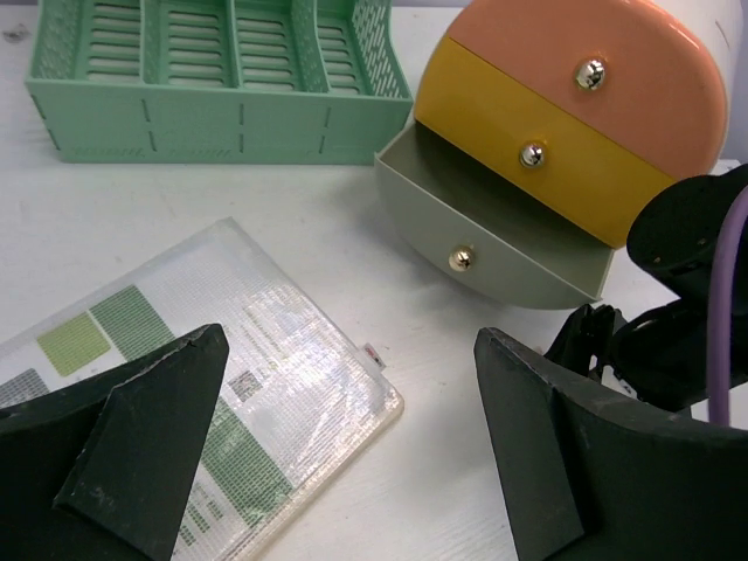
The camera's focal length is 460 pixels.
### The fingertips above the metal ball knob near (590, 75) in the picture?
no

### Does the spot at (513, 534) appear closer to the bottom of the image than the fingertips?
yes

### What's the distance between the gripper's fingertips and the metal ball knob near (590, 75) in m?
0.280

